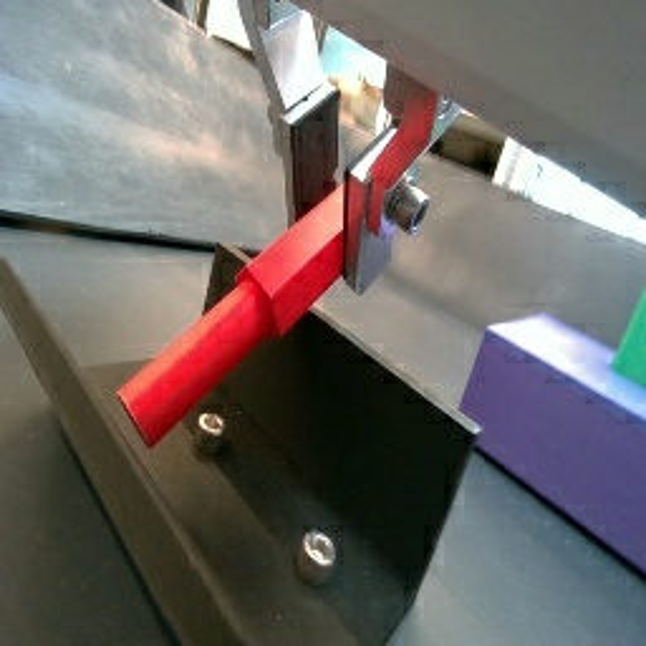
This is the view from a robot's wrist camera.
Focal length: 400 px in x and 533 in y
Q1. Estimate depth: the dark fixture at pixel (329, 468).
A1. About 13.6 cm

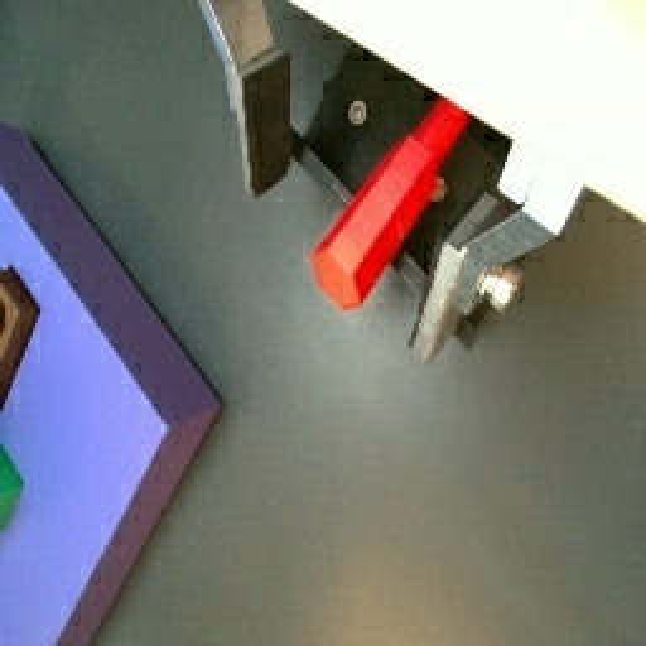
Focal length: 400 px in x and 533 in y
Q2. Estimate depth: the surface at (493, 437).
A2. About 19.8 cm

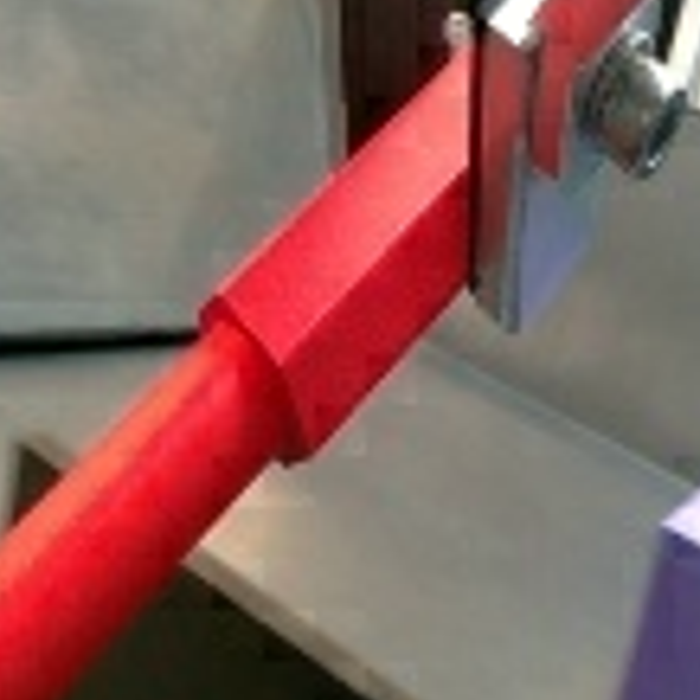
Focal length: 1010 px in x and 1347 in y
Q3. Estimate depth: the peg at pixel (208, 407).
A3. About 12.3 cm

